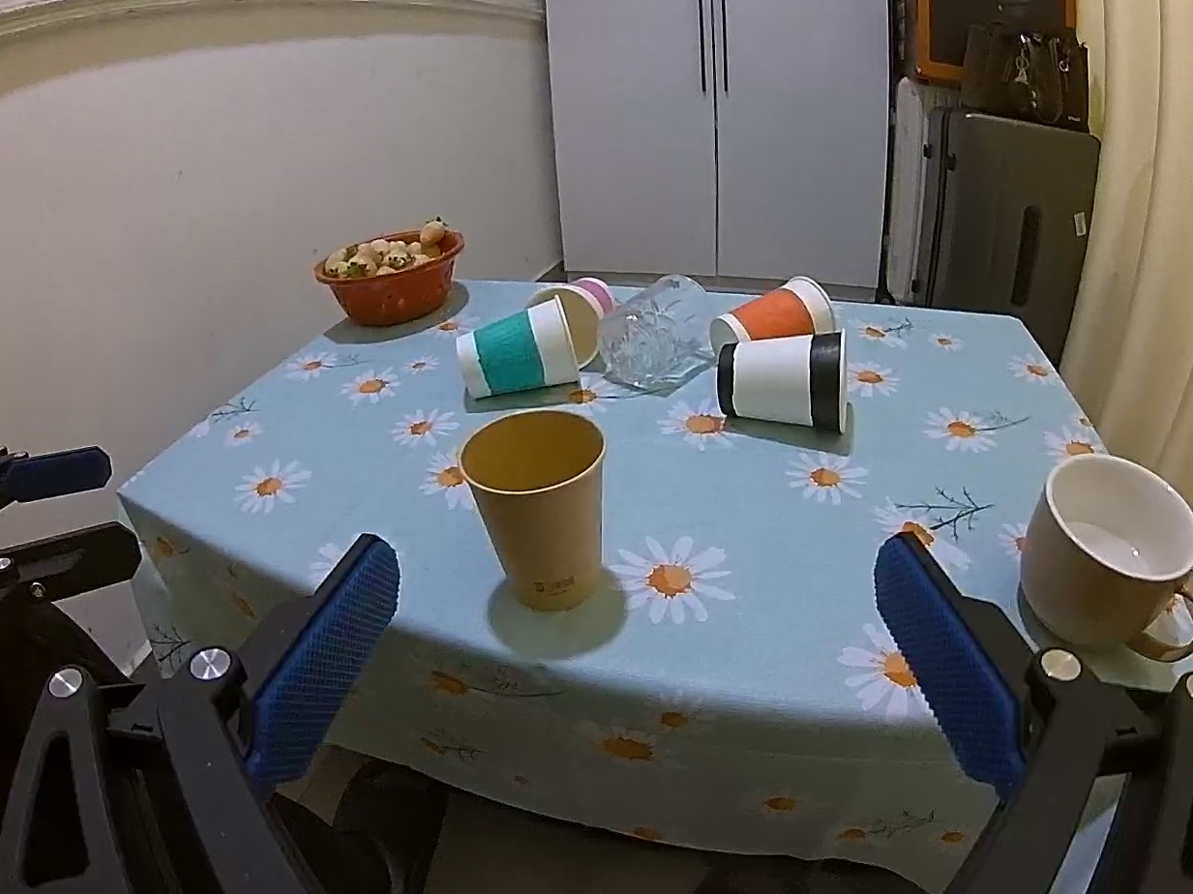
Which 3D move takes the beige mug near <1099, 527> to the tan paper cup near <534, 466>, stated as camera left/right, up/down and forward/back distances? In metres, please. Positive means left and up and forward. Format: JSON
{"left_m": 0.327, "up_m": 0.043, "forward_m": 0.041}
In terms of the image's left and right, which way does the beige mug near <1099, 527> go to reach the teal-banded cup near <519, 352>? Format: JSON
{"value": "left"}
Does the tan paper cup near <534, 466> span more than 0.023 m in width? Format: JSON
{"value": true}
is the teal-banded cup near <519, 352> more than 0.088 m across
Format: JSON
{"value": false}
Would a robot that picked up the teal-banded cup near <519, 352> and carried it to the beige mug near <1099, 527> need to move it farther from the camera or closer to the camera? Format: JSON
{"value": "closer"}
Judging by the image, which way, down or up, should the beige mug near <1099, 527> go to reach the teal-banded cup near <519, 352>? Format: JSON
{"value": "up"}
